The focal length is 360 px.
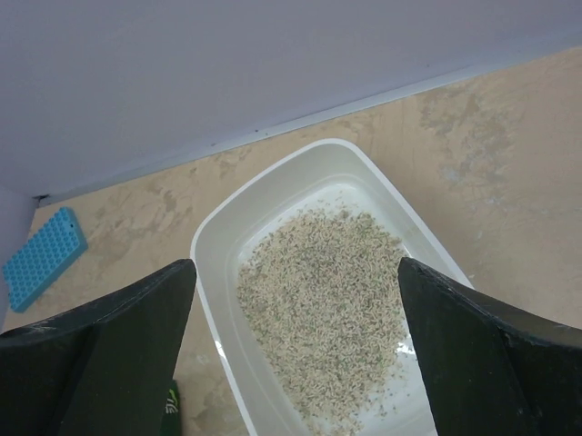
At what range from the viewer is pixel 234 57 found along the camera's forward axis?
503 mm

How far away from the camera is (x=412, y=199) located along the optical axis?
0.482 m

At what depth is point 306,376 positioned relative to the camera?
0.442 m

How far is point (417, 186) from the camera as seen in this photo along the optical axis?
0.485 m

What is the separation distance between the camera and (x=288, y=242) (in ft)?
1.711

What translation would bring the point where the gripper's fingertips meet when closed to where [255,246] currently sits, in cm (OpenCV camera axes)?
(-6.4, 1.7, 39.4)

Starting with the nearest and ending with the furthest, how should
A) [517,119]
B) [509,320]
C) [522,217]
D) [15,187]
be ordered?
1. [509,320]
2. [522,217]
3. [517,119]
4. [15,187]

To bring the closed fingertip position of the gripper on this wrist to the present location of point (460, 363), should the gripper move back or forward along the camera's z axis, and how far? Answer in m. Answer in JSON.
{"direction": "back", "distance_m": 0.057}

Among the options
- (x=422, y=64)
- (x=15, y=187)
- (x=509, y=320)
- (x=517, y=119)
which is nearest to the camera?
(x=509, y=320)

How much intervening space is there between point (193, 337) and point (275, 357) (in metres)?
0.146

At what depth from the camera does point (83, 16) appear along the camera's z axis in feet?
1.440

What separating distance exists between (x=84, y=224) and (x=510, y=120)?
2.555ft

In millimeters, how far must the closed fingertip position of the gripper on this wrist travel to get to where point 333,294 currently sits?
317

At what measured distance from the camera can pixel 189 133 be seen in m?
0.653

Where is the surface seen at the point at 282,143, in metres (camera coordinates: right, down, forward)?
(-0.027, -0.135, 0.605)

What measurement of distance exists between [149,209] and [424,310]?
64.1cm

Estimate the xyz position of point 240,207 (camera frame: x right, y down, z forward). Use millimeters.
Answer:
(-82, -23, 513)

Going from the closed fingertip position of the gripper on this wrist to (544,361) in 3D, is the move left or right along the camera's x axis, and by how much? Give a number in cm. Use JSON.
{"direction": "right", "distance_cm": 4.4}

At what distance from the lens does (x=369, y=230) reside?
1.575ft

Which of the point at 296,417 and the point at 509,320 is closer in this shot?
the point at 509,320

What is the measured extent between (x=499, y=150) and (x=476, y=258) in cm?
15.0

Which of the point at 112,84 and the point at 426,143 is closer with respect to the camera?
the point at 426,143

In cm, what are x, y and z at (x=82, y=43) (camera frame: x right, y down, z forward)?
(-28.9, -24.2, 47.3)

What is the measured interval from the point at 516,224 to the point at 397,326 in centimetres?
18.6

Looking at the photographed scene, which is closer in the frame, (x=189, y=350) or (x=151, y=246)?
(x=189, y=350)

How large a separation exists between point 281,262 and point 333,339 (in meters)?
0.132

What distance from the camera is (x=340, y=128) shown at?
0.570 metres
